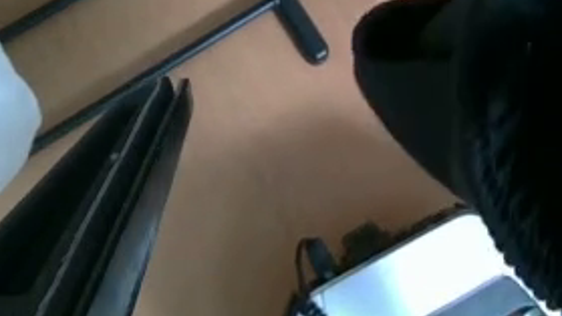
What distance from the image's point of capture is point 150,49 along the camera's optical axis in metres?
1.07

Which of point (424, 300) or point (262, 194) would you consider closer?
point (424, 300)

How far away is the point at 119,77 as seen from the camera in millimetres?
1063

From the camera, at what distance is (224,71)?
108.3cm

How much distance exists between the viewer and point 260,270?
1.08 metres

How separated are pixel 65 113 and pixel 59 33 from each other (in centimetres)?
12.4

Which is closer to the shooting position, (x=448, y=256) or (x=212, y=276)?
(x=448, y=256)

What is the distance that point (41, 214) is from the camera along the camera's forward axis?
13.0cm

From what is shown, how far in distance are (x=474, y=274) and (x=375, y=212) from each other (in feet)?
0.92

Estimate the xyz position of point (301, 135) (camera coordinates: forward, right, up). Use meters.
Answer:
(1.087, 0.037, 0.037)

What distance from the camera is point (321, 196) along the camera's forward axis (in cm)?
108.8

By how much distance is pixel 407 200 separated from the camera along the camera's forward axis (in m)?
1.09

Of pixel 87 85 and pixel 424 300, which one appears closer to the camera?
pixel 424 300

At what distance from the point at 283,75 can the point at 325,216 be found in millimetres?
242

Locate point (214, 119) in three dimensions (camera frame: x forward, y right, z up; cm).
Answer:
(108.3, -10.2, 6.2)

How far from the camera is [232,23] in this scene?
1067 mm

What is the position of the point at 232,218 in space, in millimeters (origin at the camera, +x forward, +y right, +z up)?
(1084, -72, -96)

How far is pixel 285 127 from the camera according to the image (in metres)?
1.09

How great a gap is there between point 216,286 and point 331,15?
1.573 ft

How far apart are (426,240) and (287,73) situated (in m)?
0.39

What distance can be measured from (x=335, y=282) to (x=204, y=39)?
46.0 centimetres
